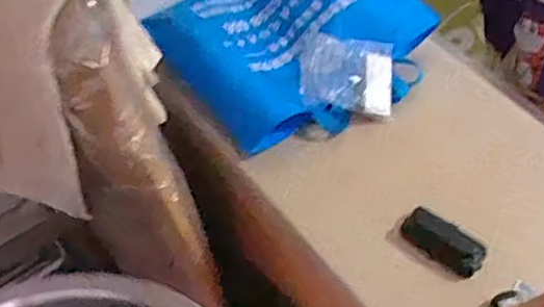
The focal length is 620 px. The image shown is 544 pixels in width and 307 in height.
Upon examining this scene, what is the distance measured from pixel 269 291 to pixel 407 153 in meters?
0.333

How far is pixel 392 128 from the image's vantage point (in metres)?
0.966

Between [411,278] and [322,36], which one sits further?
[322,36]

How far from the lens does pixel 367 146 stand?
0.954 meters

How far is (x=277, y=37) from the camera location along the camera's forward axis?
1049 mm

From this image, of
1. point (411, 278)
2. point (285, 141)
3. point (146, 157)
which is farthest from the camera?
point (285, 141)

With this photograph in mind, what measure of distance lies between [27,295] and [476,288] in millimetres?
546

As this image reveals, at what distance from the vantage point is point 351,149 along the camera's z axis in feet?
3.144

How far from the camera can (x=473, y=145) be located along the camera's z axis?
964 millimetres

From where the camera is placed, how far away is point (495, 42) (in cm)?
162.2

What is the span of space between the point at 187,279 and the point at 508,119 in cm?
57.2

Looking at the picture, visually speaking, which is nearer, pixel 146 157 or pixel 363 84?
pixel 146 157

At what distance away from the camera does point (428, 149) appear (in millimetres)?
966

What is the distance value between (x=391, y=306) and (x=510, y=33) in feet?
3.405

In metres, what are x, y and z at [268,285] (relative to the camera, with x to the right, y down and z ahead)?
(-0.005, 0.227, 1.059)

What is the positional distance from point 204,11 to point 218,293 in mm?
484

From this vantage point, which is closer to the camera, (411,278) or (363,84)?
(411,278)

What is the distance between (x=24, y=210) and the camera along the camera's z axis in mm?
818

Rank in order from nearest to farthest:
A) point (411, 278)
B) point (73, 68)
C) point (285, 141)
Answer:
point (73, 68)
point (411, 278)
point (285, 141)

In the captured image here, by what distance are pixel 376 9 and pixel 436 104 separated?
0.594 ft

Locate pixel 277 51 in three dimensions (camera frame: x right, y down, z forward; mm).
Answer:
(9, -168, 1040)

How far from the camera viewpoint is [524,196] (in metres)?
0.931

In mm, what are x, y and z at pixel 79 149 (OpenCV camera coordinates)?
(-195, -4, 631)
